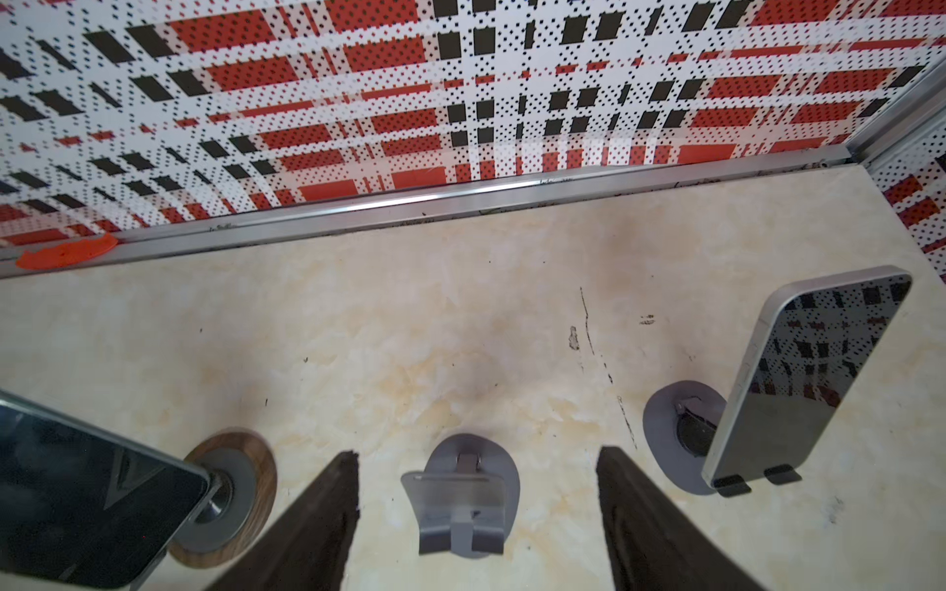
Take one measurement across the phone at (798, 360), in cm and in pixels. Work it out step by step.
Physical span: about 14.9 cm
Endpoints: (722, 487), (852, 272)
Span in pixels = sqrt((852 - 722)^2 + (487 - 272)^2) = 251 px
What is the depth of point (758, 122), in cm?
38.6
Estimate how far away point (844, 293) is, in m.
0.15
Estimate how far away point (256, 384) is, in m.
0.32
